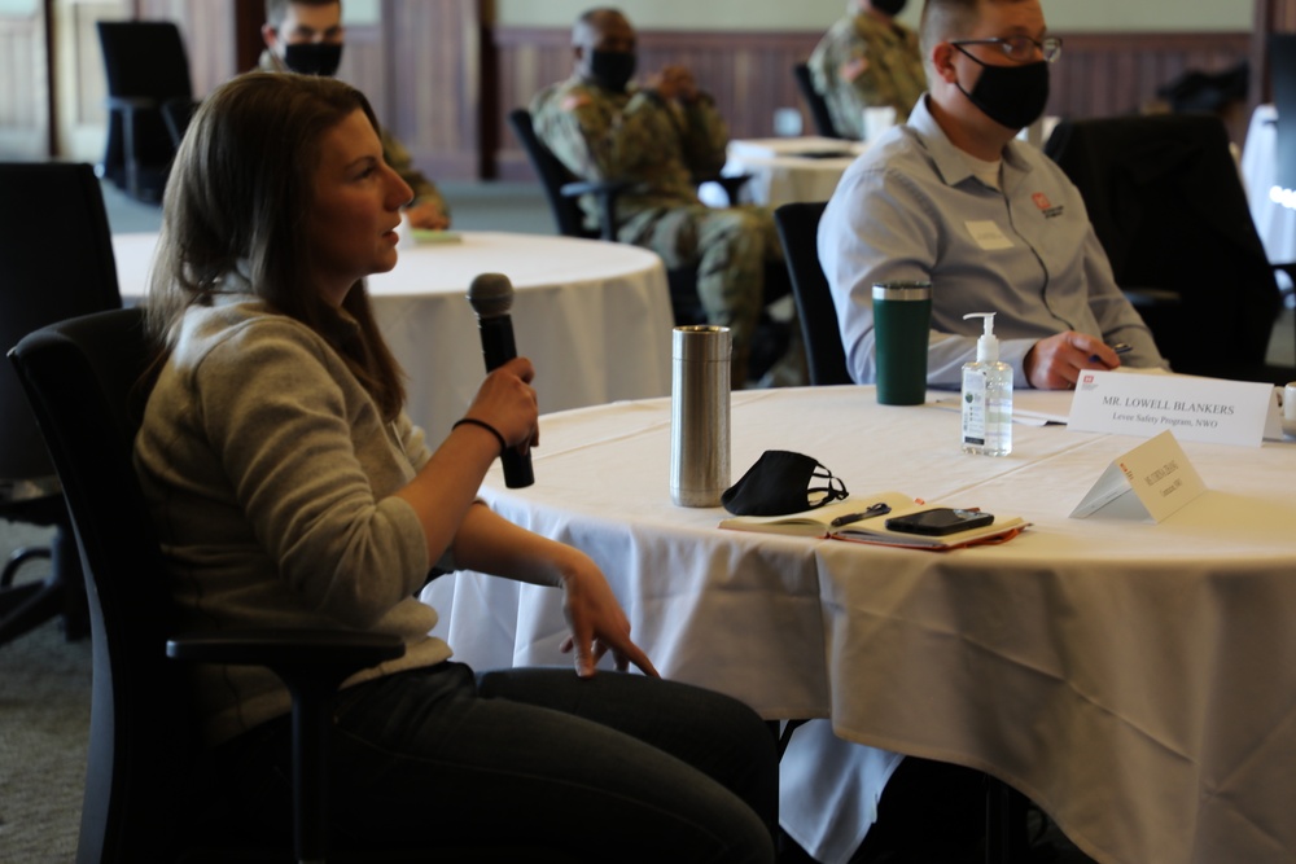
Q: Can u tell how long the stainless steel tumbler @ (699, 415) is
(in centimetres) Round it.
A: 22 centimeters
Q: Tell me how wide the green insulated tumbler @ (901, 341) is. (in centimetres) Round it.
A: 7 centimeters
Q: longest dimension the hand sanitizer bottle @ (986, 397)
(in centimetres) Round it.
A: 19 centimeters
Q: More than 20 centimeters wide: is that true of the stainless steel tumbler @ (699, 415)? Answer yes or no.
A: No
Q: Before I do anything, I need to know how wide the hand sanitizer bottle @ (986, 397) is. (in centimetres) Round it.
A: 6 centimeters
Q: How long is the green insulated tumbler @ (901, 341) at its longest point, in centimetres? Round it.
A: 18 centimeters
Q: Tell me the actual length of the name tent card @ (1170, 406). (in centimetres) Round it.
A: 27 centimeters
